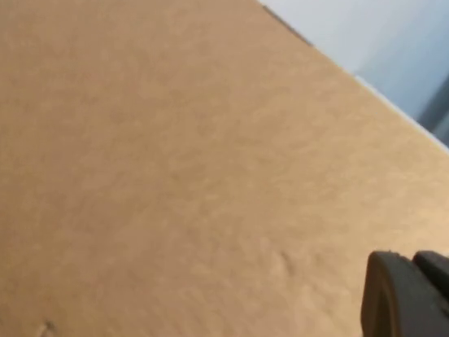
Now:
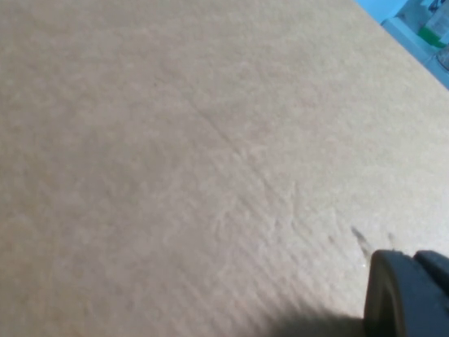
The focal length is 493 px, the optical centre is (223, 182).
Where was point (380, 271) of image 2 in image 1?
on the gripper
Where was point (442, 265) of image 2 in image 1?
on the gripper
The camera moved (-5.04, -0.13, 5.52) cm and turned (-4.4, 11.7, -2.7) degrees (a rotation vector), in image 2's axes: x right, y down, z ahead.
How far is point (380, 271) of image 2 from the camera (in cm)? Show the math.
Same point in image 1: it moves with the camera, so can't triangulate
Estimated depth ≈ 10.8 cm
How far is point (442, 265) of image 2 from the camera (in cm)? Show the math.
Same point in image 1: it moves with the camera, so can't triangulate
Estimated depth ≈ 10.6 cm
